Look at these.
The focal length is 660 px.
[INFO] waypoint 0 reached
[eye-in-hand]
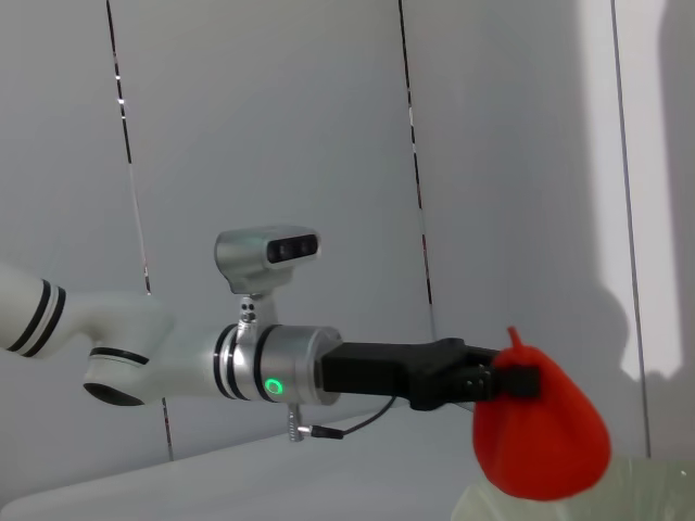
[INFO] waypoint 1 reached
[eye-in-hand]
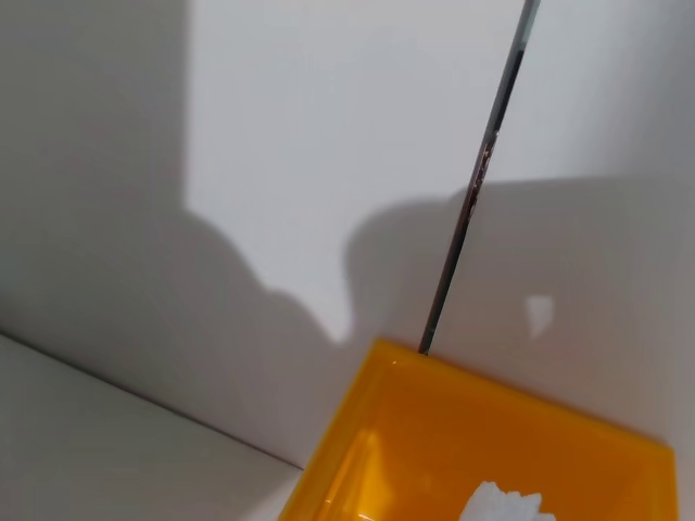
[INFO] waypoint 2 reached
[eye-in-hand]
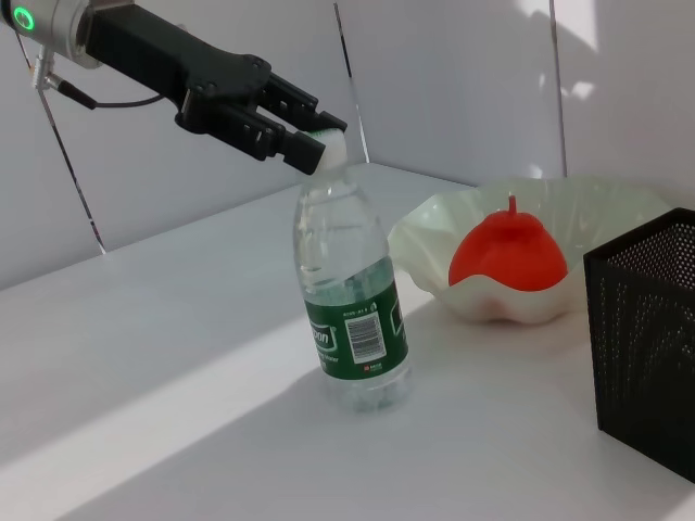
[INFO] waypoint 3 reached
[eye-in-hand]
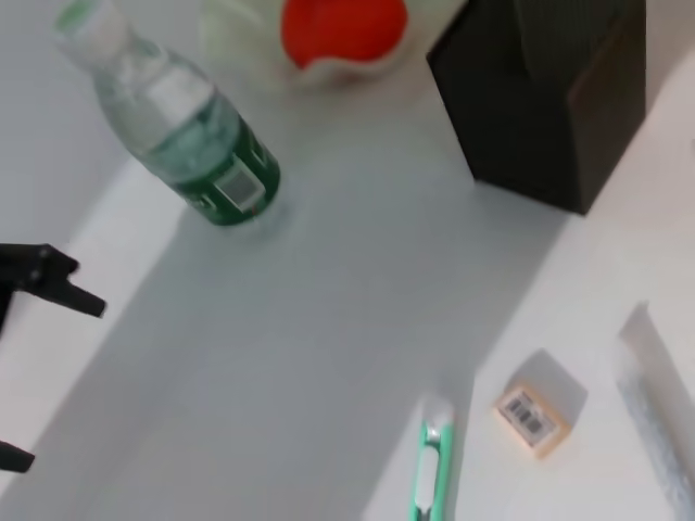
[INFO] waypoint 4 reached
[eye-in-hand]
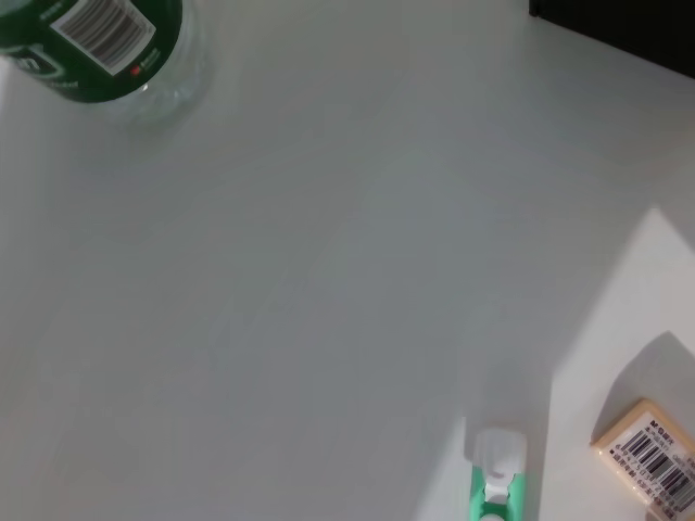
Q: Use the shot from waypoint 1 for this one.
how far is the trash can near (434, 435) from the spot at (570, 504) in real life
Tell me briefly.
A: Close to 0.072 m.
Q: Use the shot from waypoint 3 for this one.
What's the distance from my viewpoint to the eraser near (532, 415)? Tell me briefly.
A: The camera is 0.311 m from the eraser near (532, 415).
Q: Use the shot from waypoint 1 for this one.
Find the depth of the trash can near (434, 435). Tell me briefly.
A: Its depth is about 0.337 m.
